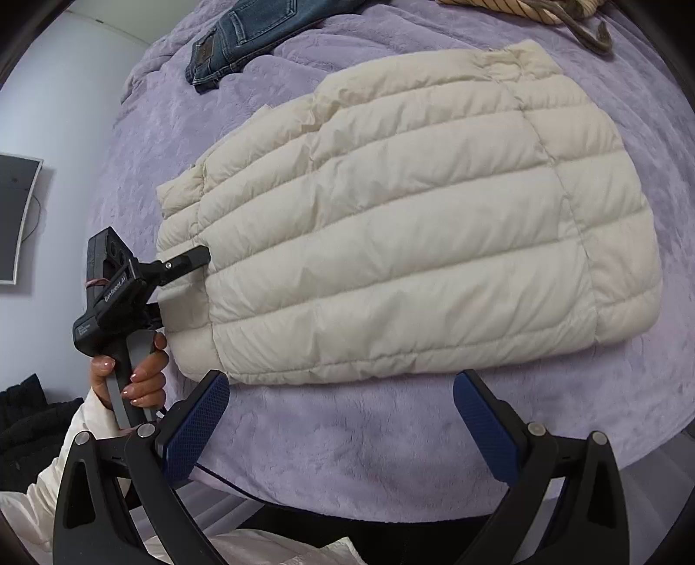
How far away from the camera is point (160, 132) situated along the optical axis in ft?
1.28

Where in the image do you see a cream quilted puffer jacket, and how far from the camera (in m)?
[412, 238], 0.148 m

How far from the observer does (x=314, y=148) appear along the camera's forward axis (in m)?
0.17

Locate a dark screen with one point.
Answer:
(13, 217)

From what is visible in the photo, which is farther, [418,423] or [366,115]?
[418,423]

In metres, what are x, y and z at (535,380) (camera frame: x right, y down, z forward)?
(0.150, 0.065, 0.161)

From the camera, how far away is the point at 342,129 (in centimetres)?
16.4

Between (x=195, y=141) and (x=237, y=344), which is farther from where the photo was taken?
(x=195, y=141)

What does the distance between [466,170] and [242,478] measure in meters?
0.38

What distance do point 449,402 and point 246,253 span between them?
20.3 centimetres

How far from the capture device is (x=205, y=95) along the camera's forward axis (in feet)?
1.11

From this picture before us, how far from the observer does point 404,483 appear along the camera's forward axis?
0.19 metres

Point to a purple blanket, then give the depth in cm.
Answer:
(348,456), 21.4 cm

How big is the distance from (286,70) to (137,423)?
46.9cm

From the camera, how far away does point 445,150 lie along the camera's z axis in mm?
135

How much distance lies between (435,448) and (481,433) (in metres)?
0.13

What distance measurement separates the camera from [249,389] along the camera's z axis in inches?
10.18

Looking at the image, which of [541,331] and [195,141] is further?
[195,141]

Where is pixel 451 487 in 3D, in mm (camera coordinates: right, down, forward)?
(96, 166, 176)

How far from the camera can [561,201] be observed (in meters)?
0.11
